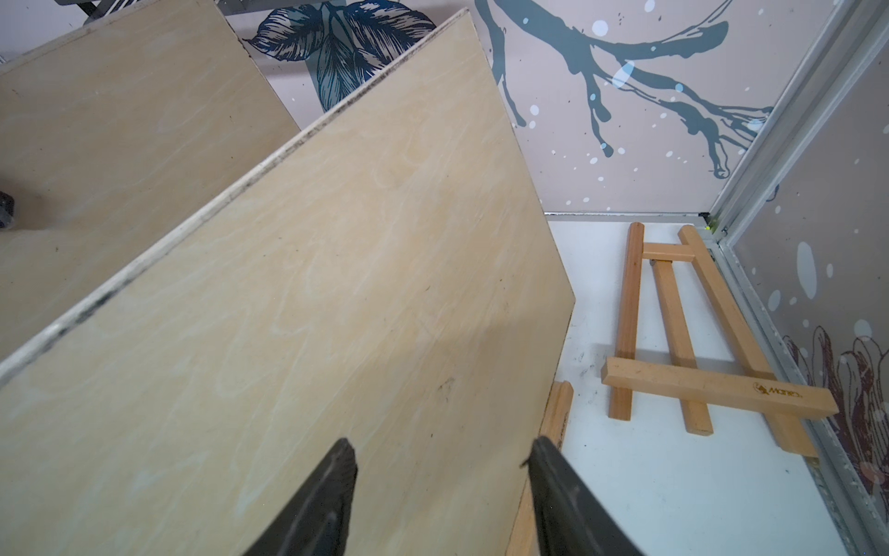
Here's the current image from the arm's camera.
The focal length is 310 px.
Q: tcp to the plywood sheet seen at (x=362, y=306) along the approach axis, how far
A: 65 millimetres
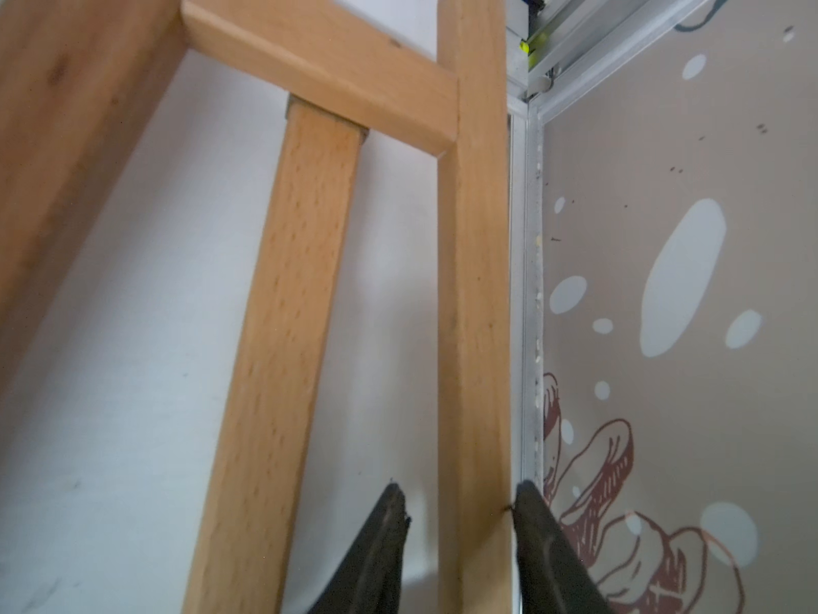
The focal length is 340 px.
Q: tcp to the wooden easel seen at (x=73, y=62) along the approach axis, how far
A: 6 millimetres
